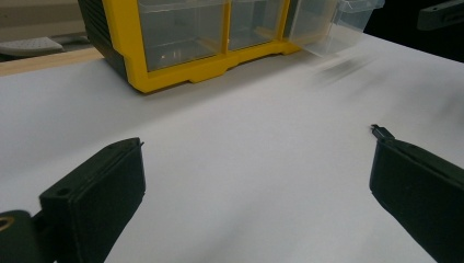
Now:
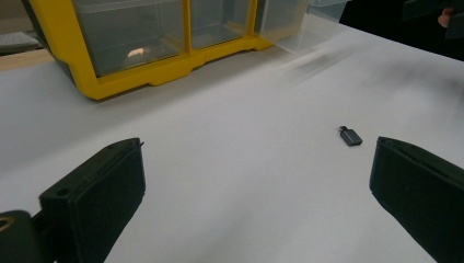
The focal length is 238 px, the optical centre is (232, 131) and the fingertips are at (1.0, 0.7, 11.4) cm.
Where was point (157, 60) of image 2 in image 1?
[196, 59]
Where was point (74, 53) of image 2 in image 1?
[133, 47]
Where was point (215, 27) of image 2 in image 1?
[245, 32]
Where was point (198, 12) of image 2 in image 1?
[235, 16]
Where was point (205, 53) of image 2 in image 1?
[239, 54]
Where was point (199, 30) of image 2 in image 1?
[232, 33]
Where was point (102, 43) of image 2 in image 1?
[152, 41]
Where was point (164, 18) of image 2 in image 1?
[201, 21]
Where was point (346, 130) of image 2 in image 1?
[378, 128]
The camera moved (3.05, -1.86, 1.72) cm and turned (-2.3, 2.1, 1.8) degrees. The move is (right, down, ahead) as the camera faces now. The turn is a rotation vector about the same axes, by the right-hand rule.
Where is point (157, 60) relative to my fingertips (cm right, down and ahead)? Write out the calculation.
Match in image 1: (196, 59)
Lens distortion: small
Without the rotation = (196, 59) rotated by (2.3, -2.1, -1.8) degrees = (184, 49)
Disparity in x = 184 - 157 = 27 px
Pixels from centre = 184 - 232 = -48 px
Depth = (focal length × move right - pixels from centre × move ahead) / disparity = (238 × 3.05 - (-48) × 1.72) / 27 = (725.9 - (-82.56)) / 27 = 808.46 / 27 = 29.9 cm
Right of the camera = (x - centre x) × depth / focal length = (157 - 232) × 29.9 / 238 = -9.4 cm
Down from the camera = (y - centre y) × depth / focal length = (60 - 131) × 29.9 / 238 = -8.9 cm
From the fingertips = (right, down, depth) - fingertips = (-9.4, -8.9, 29.9) - (1.0, 0.7, 11.4) = (-10.4, -9.6, 18.5) cm
Is that point where the fingertips would close? no
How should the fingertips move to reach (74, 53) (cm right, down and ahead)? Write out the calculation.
Match in image 1: (133, 47)
Lens distortion: small
Without the rotation = (133, 47) rotated by (2.3, -2.1, -1.8) degrees = (118, 38)
Disparity in x = 118 - 74 = 44 px
Pixels from centre = 118 - 232 = -114 px
Depth = (focal length × move right - pixels from centre × move ahead) / disparity = (238 × 3.05 - (-114) × 1.72) / 44 = (725.9 - (-196.08)) / 44 = 921.98 / 44 = 21.0 cm
Right of the camera = (x - centre x) × depth / focal length = (74 - 232) × 21.0 / 238 = -13.9 cm
Down from the camera = (y - centre y) × depth / focal length = (53 - 131) × 21.0 / 238 = -6.9 cm
From the fingertips = (right, down, depth) - fingertips = (-13.9, -6.9, 21.0) - (1.0, 0.7, 11.4) = (-14.9, -7.6, 9.6) cm
Is that point where the fingertips would close? no
